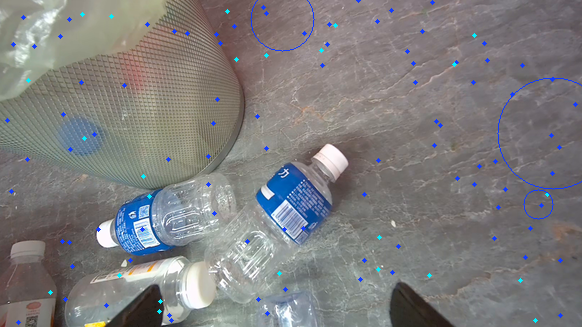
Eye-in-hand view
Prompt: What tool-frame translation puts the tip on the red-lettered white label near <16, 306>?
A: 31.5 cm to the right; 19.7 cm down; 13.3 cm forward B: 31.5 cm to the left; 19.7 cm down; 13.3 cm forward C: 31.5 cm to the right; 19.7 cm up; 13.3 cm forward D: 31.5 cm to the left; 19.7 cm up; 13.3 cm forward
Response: B: 31.5 cm to the left; 19.7 cm down; 13.3 cm forward

